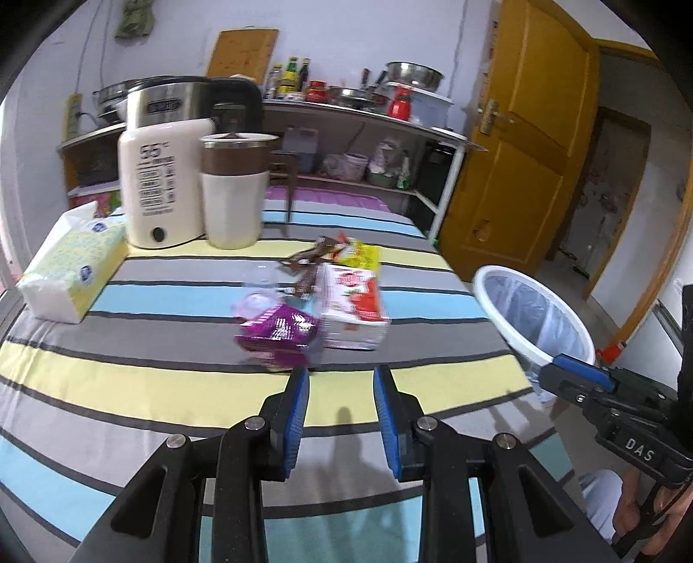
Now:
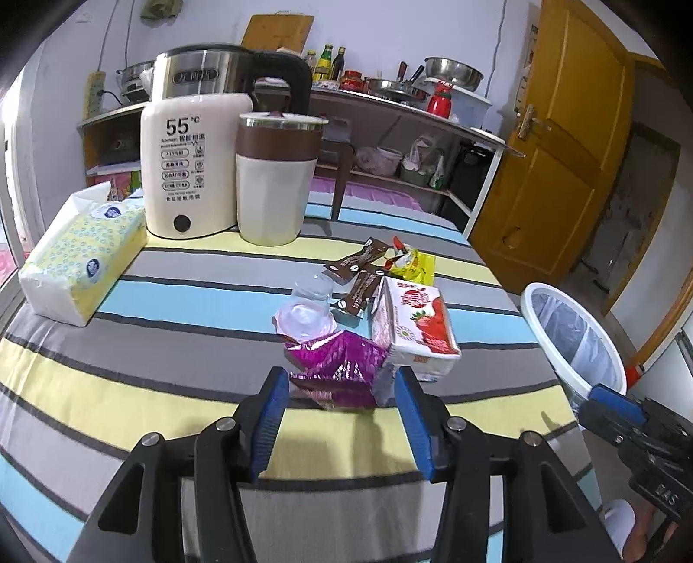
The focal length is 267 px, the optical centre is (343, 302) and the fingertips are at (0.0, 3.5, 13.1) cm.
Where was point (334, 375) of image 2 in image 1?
[270, 336]
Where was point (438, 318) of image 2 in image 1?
[371, 294]
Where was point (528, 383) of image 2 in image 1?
[474, 352]
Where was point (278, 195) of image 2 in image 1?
[236, 204]
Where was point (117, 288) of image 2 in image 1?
[105, 291]
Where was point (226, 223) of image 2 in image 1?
[196, 232]
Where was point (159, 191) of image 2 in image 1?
[137, 208]
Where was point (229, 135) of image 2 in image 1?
[194, 156]
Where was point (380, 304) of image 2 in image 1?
[320, 286]
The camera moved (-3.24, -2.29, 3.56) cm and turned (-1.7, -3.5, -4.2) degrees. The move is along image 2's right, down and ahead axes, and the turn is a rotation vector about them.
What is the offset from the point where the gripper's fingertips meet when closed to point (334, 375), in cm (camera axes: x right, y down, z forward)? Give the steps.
In image 1: (270, 336)
Lens distortion: small
Corrected for the turn = (270, 336) rotated by (1.7, 3.5, 4.2) degrees = (285, 323)
Parallax in y = 323 − 375 = -52 px
Pixels from centre = 323 − 302 = 21 px
Depth = (focal length × move down − pixels from centre × move ahead) ÷ parallax = (267 × (-2.29) − 21 × 3.56) ÷ (-52) = (-611.43 − 74.76) ÷ (-52) = -686.19 ÷ (-52) = 13.2 cm
Right of the camera = (x − centre x) × depth ÷ focal length = (334 − 343) × 13.2 ÷ 267 = -0.4 cm
Down from the camera = (y − centre y) × depth ÷ focal length = (375 − 302) × 13.2 ÷ 267 = 3.6 cm
From the fingertips = (right, down, depth) − fingertips = (-0.4, 3.6, 13.2) − (0.0, 3.5, 13.1) = (-0.4, 0.1, 0.1) cm
Between the fingers? yes
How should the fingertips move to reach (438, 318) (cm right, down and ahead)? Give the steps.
In image 1: (371, 294)
Lens distortion: too large to triangulate
Depth ≈ 18.7 cm
Right of the camera ≈ 7.0 cm
Down from the camera ≈ 1.2 cm
From the fingertips = (right, down, depth) − fingertips = (7.0, 1.2, 18.7) − (0.0, 3.5, 13.1) = (7.0, -2.3, 5.6) cm
Between the fingers? no
